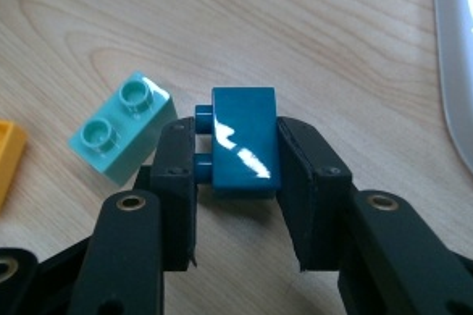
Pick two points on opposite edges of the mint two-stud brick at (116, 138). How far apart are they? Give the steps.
Physical size ≈ 3.1 cm
Edges: (92, 167), (159, 88)
Size in pixels = sqrt((159 - 92)^2 + (167 - 88)^2) = 104 px
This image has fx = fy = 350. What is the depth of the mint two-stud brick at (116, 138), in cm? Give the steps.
Distance from the camera = focal length * physical size / size in pixels = 350 * 3.1 / 104 = 10.4 cm
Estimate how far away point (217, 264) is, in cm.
10.6
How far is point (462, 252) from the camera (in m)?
0.10
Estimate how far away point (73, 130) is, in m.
0.13
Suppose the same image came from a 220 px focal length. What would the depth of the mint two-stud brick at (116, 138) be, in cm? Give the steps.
Distance from the camera = focal length * physical size / size in pixels = 220 * 3.1 / 104 = 6.6 cm
